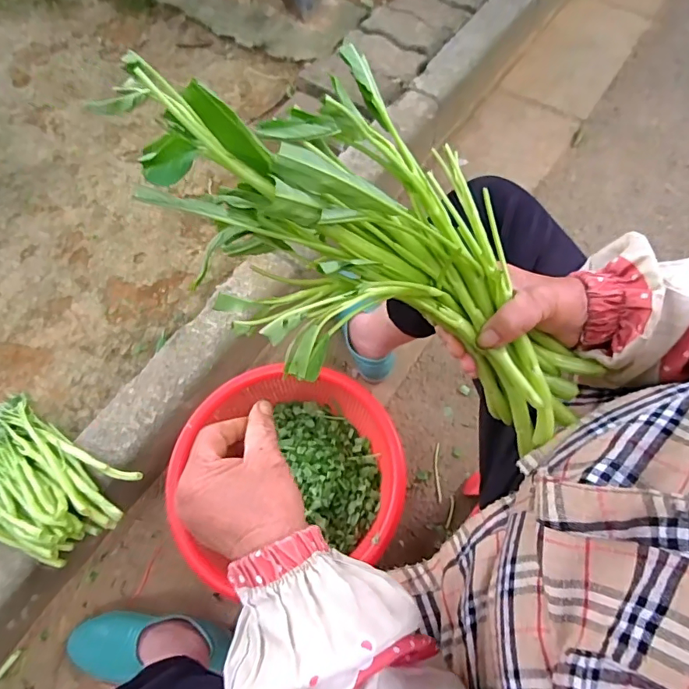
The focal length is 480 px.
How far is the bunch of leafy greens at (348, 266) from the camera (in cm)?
32.6
